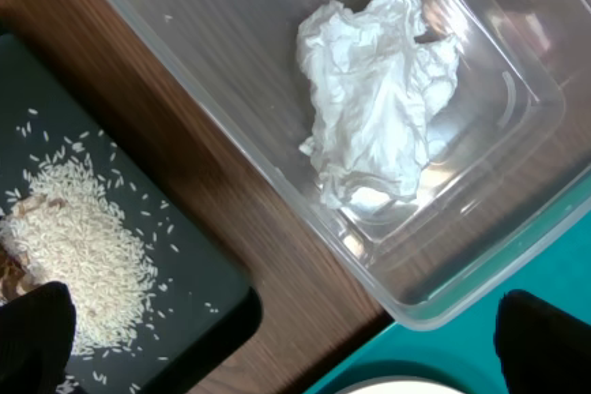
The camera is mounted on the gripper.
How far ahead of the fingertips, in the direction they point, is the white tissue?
Roughly 18.3 centimeters
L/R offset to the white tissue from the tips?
5.6 centimeters to the right
